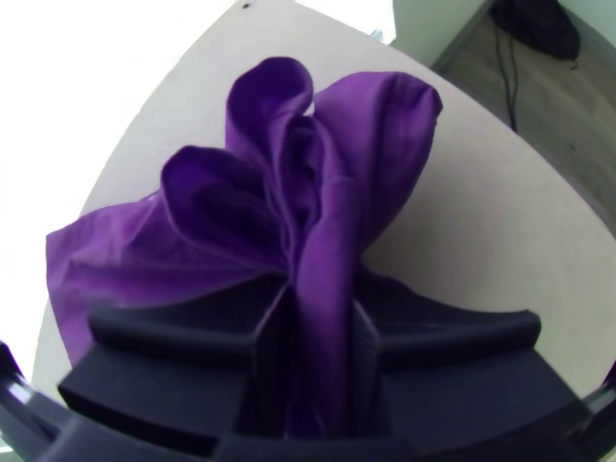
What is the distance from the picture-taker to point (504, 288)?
0.120 metres

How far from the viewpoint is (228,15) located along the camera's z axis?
189 mm

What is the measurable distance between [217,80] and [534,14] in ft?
3.999

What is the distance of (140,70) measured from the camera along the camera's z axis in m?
0.259

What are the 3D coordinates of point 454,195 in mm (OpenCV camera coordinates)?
(72, -16, 132)

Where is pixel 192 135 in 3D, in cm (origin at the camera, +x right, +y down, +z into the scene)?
(-8.2, -6.5, 18.6)

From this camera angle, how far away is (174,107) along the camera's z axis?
0.196 metres

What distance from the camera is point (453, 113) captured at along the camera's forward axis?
0.133m

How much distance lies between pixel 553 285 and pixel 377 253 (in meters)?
0.099

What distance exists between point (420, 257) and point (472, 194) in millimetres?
41

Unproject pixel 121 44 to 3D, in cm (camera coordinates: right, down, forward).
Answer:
(-20.2, -18.9, 21.7)

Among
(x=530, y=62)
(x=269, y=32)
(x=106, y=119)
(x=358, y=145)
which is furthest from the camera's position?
(x=530, y=62)

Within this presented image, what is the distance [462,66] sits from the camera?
843 mm

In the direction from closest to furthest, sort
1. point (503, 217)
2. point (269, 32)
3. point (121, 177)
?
point (503, 217), point (269, 32), point (121, 177)

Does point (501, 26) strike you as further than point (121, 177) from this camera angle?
Yes

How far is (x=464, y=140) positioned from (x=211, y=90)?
0.169 m

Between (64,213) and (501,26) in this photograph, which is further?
(501,26)

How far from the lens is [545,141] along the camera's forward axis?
2.450ft

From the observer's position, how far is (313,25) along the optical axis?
6.41 inches

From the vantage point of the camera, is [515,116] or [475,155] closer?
[475,155]

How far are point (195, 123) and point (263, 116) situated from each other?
0.123m

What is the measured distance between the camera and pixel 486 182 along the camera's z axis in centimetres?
12.6

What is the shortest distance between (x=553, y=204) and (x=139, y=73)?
15.43 inches
